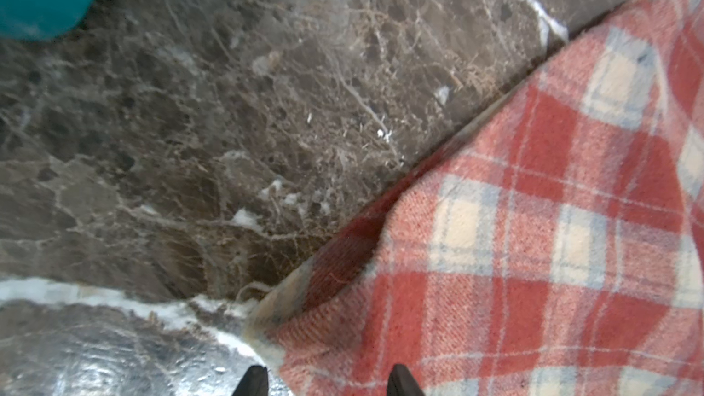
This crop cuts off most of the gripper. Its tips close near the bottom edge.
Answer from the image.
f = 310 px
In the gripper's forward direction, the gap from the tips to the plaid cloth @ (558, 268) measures 80 mm.
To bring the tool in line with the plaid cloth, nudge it right.
